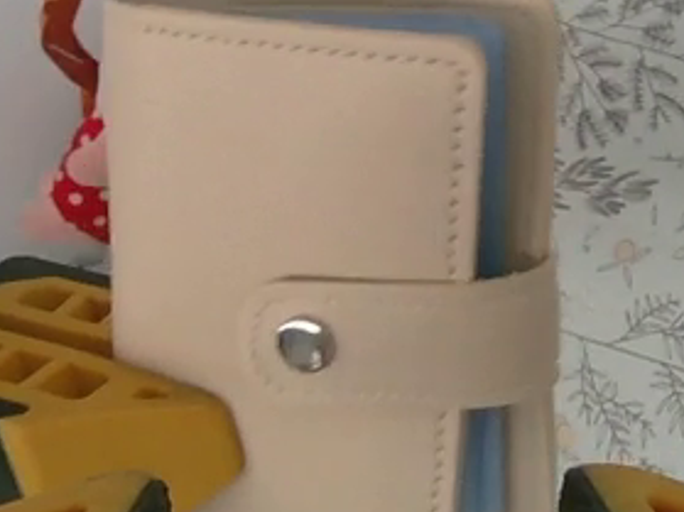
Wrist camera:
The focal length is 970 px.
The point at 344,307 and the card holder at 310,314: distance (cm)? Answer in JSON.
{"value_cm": 0.6}
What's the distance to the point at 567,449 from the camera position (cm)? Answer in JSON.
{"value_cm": 38.1}
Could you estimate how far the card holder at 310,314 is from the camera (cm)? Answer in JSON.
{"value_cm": 15.8}
